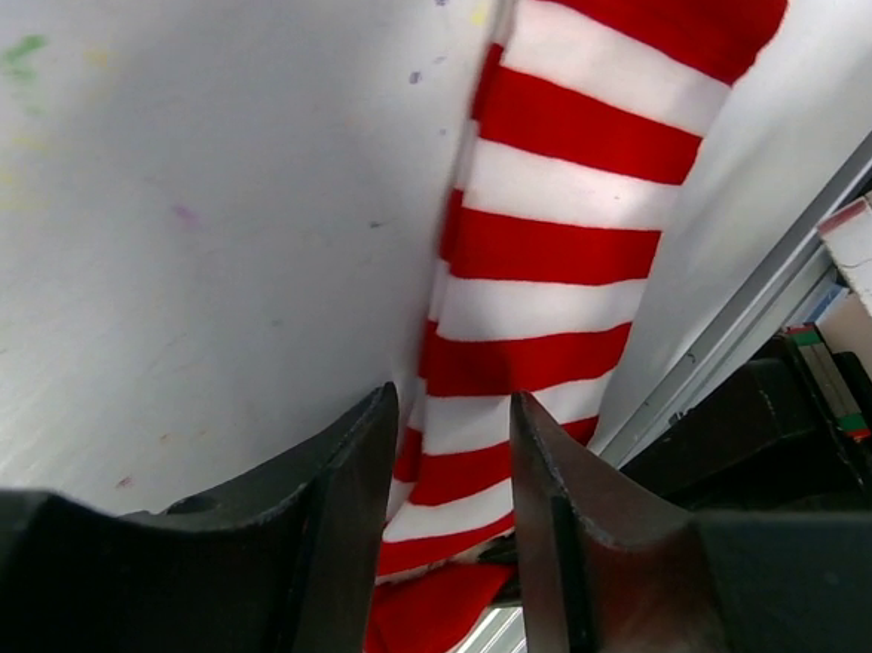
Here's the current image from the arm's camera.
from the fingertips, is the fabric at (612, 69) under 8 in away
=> Yes
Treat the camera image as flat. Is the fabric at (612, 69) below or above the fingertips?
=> Above
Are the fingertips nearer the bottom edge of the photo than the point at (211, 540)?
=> No
